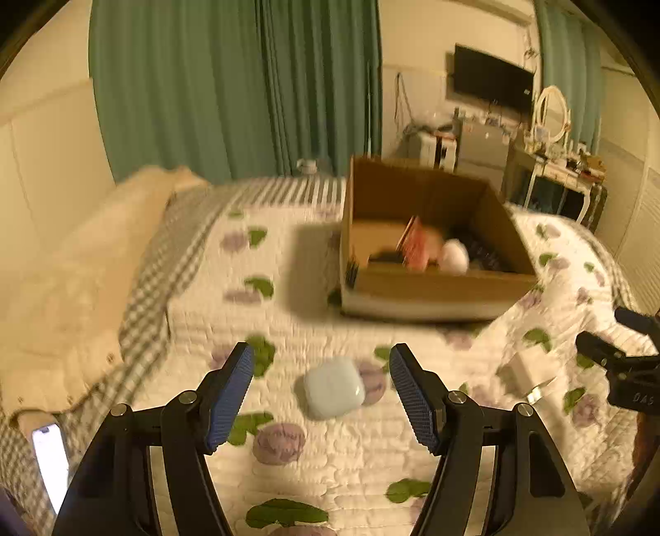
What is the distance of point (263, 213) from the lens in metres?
0.41

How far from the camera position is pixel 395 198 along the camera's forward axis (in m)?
0.35

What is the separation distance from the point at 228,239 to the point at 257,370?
0.706ft

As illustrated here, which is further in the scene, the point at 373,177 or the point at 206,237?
the point at 206,237

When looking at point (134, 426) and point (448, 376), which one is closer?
point (134, 426)

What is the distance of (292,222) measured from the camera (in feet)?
1.29

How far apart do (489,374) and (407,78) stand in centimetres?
209.5

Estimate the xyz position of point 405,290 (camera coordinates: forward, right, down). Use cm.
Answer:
(22.3, 7.8, 0.7)

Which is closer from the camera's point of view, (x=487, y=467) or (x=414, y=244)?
(x=487, y=467)

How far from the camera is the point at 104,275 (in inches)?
11.51

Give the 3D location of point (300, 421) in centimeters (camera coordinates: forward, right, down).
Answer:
(19.8, -1.7, 12.1)

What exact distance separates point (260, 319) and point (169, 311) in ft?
0.36

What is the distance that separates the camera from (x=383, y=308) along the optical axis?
9.86 inches

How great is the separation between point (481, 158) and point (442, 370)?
177.6cm

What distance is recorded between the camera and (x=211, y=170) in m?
1.21

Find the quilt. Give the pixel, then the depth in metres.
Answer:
(198, 313), 0.255 metres

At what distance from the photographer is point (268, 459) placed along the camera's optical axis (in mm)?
170

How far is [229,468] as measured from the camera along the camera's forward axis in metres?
0.16
